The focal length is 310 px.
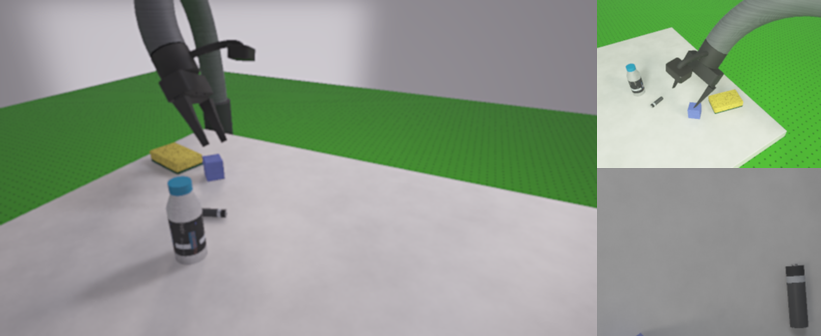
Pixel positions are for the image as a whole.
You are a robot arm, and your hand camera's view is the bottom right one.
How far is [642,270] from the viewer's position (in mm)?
219

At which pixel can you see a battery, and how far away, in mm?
(797,296), 248 mm

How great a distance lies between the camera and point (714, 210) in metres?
0.243

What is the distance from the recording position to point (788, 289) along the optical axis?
0.253m

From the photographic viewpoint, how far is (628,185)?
0.221m

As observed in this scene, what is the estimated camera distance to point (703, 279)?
9.25 inches

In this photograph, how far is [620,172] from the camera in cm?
21.9

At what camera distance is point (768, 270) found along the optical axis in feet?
0.838
